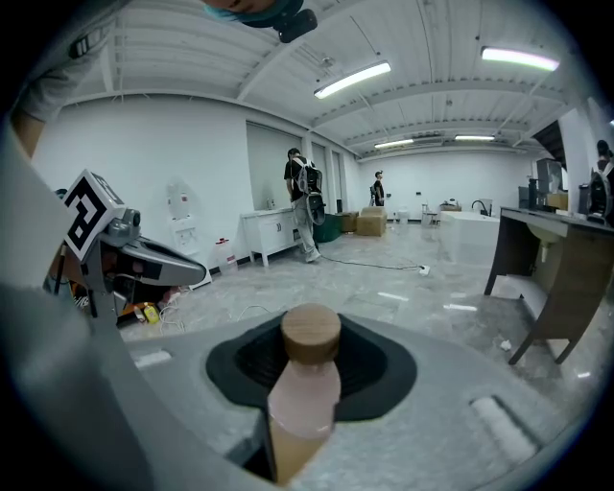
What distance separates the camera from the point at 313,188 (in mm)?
2022

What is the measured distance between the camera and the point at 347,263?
6.506ft

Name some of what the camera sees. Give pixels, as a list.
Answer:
- pale pink bottle [302,387]
- wooden cap [311,336]

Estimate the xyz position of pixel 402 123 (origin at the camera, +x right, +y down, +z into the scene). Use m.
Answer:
(2.589, -3.333, 3.007)

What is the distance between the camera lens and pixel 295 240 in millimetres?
2653

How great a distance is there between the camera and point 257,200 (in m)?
2.627

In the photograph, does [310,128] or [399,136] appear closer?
[310,128]

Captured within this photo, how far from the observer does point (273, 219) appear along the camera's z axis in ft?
7.342

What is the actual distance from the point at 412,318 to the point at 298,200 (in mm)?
1927

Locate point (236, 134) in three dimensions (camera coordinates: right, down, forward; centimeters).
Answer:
(-132.8, -187.1, 204.5)

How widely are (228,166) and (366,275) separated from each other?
262.5cm

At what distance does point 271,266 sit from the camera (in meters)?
2.159

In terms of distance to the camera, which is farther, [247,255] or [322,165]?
[322,165]

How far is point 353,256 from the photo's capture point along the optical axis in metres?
2.214

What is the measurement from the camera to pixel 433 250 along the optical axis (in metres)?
1.973

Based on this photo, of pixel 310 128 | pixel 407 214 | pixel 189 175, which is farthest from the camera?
pixel 407 214

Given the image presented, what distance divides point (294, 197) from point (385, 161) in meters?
4.909

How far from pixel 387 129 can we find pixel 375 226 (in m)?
3.182
